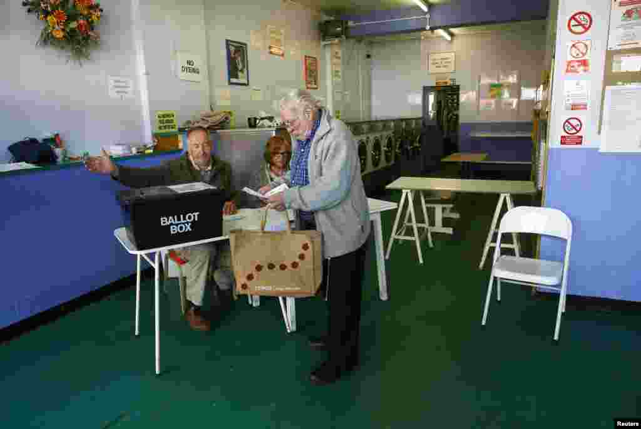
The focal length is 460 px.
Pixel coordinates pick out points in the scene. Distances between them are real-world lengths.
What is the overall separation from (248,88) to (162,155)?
228 cm

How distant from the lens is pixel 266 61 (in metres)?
6.68

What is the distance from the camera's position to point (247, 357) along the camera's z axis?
9.38 feet

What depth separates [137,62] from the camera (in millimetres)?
4434

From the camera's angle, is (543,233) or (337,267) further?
(543,233)

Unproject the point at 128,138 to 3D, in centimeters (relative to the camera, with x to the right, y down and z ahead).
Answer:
(-183, -72, 440)

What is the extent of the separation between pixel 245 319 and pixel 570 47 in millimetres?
2970

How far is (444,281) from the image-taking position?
4.03 m

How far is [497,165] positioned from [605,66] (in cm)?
805

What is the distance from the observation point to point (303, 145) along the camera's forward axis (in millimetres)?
2406

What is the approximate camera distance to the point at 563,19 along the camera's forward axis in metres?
3.15

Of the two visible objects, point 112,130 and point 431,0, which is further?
point 431,0

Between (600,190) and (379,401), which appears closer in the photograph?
(379,401)

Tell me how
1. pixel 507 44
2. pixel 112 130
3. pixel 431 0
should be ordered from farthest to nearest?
1. pixel 507 44
2. pixel 431 0
3. pixel 112 130

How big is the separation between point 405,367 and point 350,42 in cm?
816

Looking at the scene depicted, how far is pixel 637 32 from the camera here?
298 centimetres

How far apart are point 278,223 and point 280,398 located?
1.02 m

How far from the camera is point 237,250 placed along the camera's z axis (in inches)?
92.7

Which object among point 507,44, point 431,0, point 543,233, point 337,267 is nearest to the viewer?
point 337,267

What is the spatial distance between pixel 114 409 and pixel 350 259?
1444 millimetres

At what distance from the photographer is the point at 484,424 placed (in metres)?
2.19

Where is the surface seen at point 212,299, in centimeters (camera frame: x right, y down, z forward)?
(-80, 63, 344)

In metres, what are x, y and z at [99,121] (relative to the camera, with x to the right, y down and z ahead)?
(-1.96, -0.82, 4.11)
